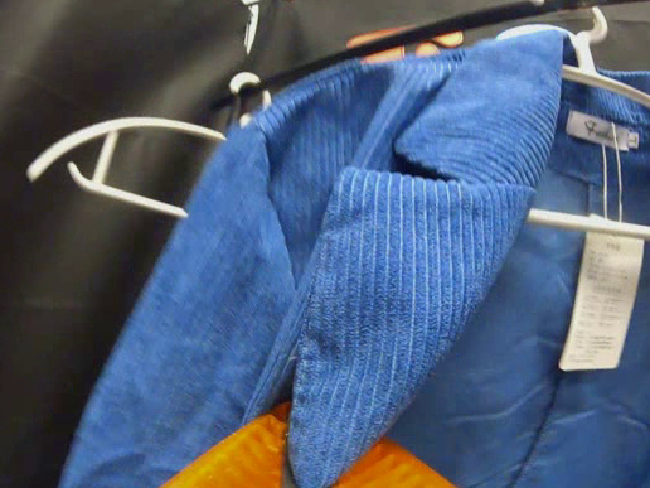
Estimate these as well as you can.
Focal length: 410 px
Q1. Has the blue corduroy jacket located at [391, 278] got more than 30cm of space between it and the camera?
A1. no

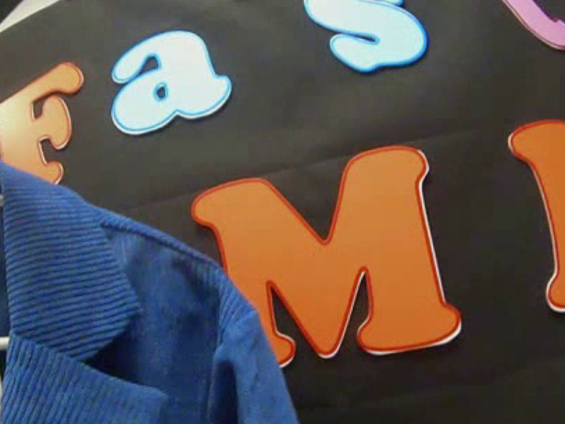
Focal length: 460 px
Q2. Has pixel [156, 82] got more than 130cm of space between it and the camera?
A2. no

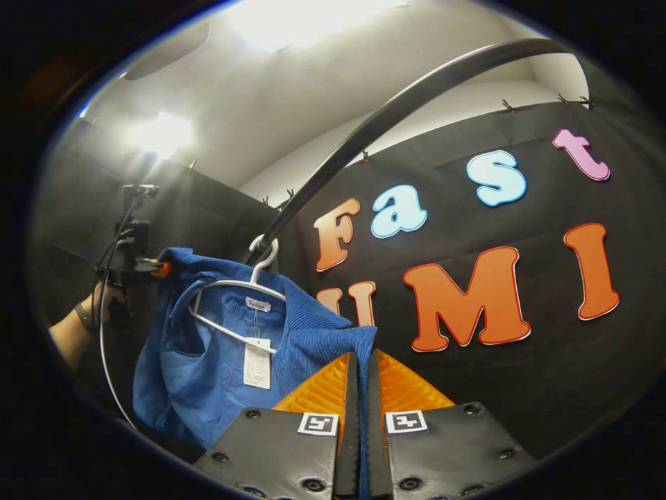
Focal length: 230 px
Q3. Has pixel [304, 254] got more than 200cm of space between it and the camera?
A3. no

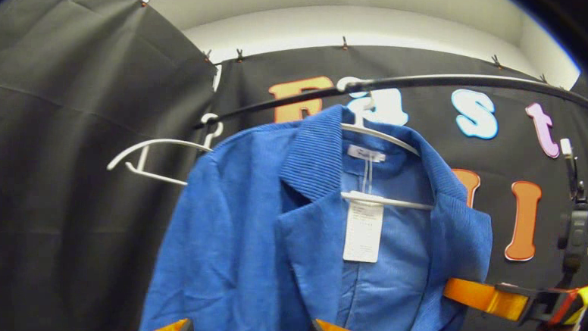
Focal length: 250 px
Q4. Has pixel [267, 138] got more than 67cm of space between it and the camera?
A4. no

